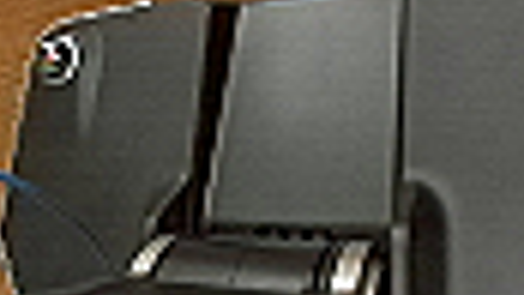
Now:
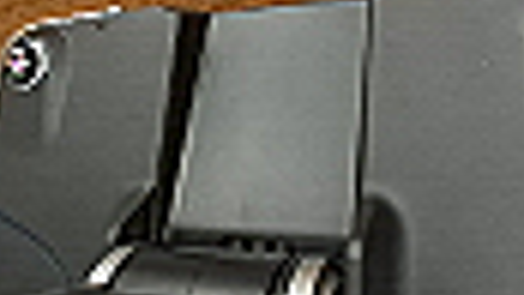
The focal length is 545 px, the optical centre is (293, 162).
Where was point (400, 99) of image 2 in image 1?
[439, 83]
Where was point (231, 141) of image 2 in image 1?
[266, 131]
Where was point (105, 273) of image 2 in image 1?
[147, 262]
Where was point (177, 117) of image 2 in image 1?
[209, 109]
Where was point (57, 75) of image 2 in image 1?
[87, 69]
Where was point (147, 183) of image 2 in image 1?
[183, 175]
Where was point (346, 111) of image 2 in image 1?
[382, 97]
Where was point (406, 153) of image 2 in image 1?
[447, 137]
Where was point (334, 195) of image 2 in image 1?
[373, 183]
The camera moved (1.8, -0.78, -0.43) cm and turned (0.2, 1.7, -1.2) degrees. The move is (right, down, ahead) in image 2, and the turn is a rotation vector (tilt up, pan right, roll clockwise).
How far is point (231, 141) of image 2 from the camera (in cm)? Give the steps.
Same point in image 1: (266, 131)
Lens distortion: small
Corrected for the turn = (266, 131) rotated by (-0.2, -1.7, 1.2) degrees = (250, 132)
Disparity in x = 250 - 231 = 19 px
Pixels from centre = 250 - 293 = -43 px
Depth = (focal length · move right - pixels from centre · move ahead) / disparity = (545 · 1.8 - (-43) · (-0.43)) / 19 = (981 - 18.49) / 19 = 962.51 / 19 = 50.7 cm
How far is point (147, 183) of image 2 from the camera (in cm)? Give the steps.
Same point in image 1: (183, 175)
Lens distortion: small
Corrected for the turn = (183, 175) rotated by (-0.2, -1.7, 1.2) degrees = (166, 175)
Disparity in x = 166 - 147 = 19 px
Pixels from centre = 166 - 293 = -127 px
Depth = (focal length · move right - pixels from centre · move ahead) / disparity = (545 · 1.8 - (-127) · (-0.43)) / 19 = (981 - 54.61) / 19 = 926.39 / 19 = 48.8 cm
